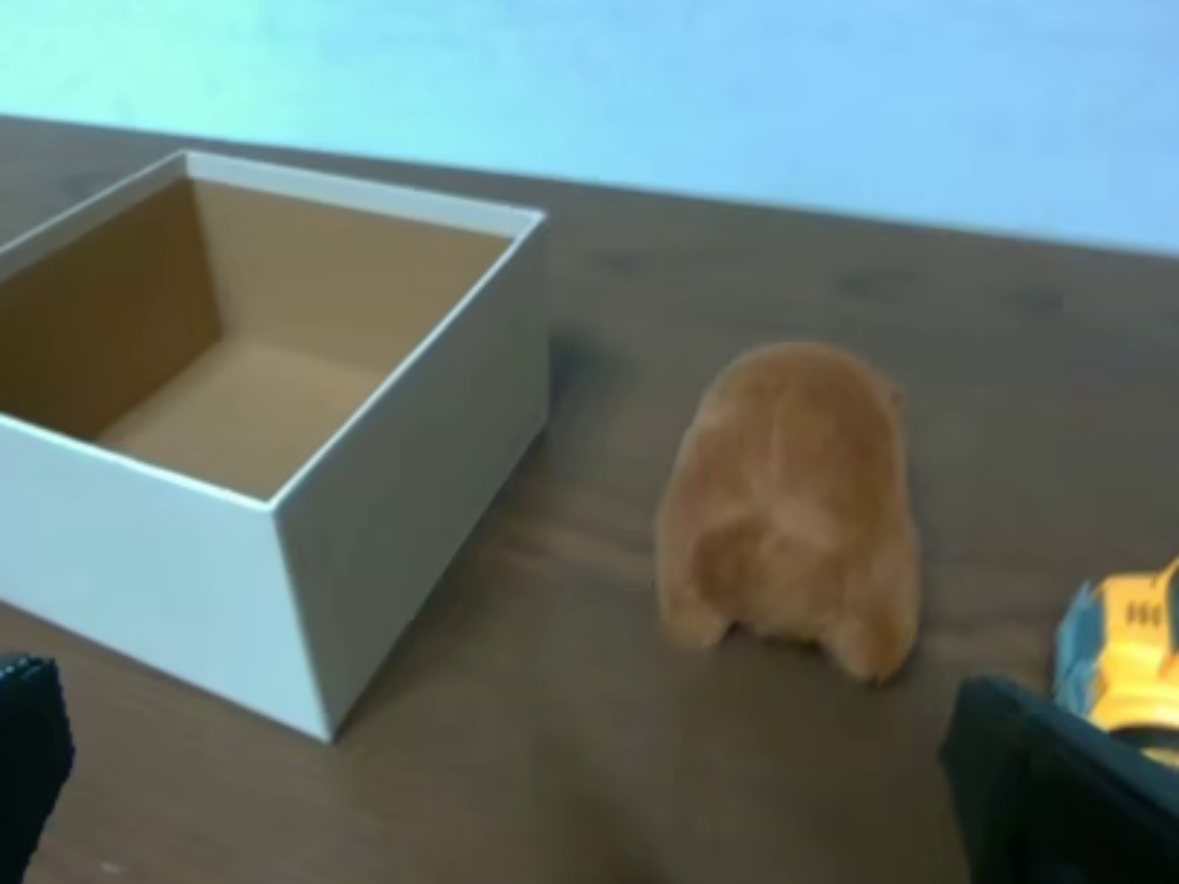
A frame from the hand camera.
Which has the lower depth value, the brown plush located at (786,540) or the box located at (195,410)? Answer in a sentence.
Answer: Of the box located at (195,410) and the brown plush located at (786,540), the one nearer the lens is the brown plush.
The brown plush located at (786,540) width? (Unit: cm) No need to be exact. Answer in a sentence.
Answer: To fit around the brown plush located at (786,540), the fingers should spread 7 centimeters.
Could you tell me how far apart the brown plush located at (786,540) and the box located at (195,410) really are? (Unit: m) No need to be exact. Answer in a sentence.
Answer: In the real scene, the brown plush located at (786,540) and the box located at (195,410) are separated by 0.28 meters, point to point.
